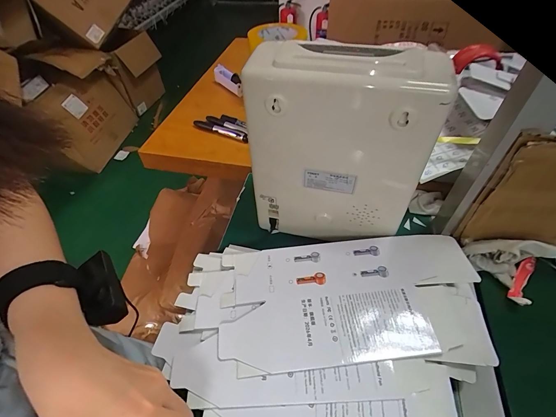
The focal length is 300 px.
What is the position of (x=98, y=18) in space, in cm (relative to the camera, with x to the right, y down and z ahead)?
(-93.2, -98.5, 156.7)

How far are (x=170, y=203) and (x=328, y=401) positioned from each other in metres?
1.157

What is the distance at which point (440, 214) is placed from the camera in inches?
17.31

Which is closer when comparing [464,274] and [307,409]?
[307,409]

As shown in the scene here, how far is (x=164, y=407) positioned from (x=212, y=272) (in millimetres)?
163

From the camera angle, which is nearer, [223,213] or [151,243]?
[223,213]

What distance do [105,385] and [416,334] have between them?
0.267 m

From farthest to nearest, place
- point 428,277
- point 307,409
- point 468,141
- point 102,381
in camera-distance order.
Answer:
point 468,141 > point 428,277 > point 307,409 > point 102,381

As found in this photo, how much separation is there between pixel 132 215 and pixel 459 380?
1763mm

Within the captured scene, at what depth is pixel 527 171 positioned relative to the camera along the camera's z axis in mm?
305

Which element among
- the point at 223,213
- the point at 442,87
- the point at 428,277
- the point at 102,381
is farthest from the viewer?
the point at 223,213

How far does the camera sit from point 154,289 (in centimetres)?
108.6

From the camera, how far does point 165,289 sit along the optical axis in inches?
33.39

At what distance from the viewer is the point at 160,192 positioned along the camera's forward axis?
4.414 ft

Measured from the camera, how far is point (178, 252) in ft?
3.206

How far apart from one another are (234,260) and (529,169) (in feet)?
1.071

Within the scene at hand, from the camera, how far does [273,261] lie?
35.8 centimetres

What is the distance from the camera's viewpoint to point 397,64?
25.6 cm

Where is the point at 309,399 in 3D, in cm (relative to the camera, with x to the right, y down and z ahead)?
(2.8, 17.2, 27.3)

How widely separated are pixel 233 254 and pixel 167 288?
56.2 cm

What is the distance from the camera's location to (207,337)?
0.315m

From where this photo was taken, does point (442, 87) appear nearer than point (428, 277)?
Yes

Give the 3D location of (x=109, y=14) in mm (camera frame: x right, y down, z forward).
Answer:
(-888, -1025, 1592)
